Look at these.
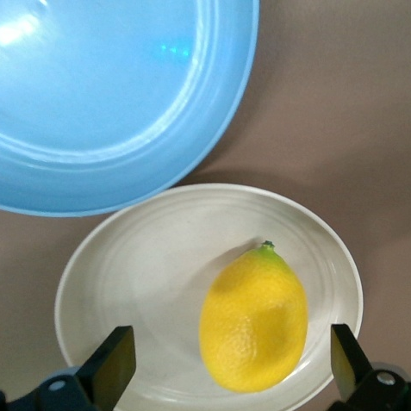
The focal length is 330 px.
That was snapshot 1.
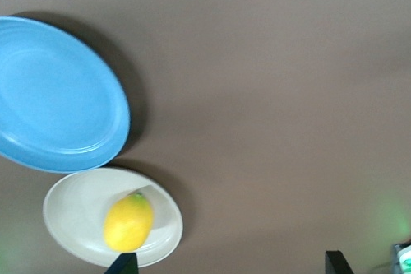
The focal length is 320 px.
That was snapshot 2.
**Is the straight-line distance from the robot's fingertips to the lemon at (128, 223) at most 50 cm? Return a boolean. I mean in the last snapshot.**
true

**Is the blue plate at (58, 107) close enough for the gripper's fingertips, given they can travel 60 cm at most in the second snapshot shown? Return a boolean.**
true

